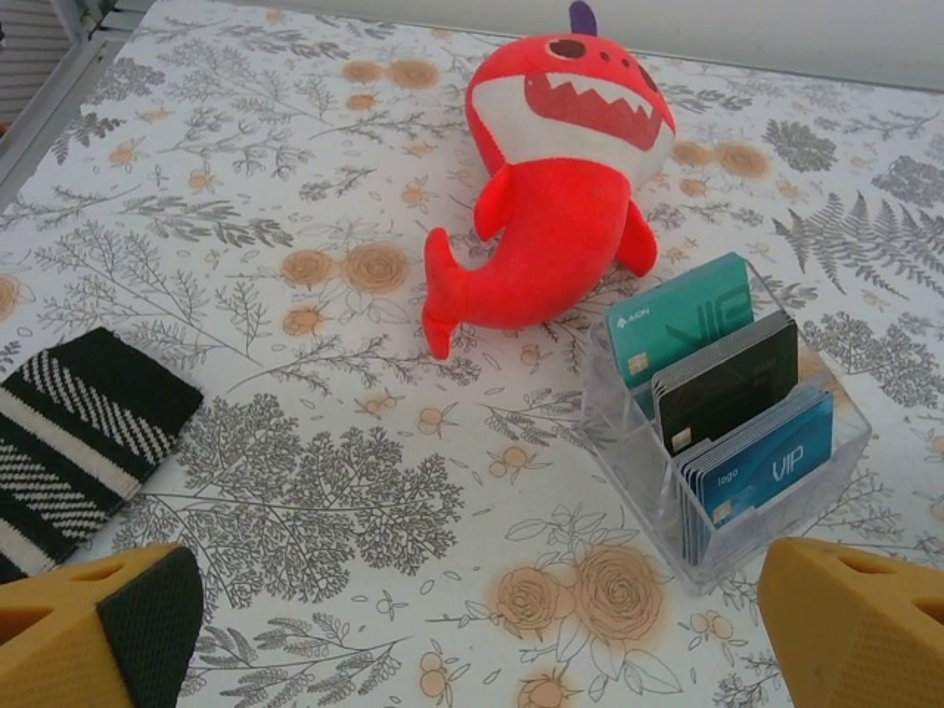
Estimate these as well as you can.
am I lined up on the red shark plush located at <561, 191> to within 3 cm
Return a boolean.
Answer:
False
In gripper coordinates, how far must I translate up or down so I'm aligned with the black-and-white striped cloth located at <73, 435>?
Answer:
Move the gripper 3 in down.
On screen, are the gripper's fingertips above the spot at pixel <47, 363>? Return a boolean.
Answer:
False.
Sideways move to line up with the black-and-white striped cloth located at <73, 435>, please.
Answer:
Looks like 7 in left.
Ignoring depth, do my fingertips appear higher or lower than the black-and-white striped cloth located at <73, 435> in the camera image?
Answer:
In the camera image, the fingertips appear lower than the black-and-white striped cloth located at <73, 435>.
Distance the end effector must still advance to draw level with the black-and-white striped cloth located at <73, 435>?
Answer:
Close to 6 in.
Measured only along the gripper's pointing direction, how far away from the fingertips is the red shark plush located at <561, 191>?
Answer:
Looks like 10 in.
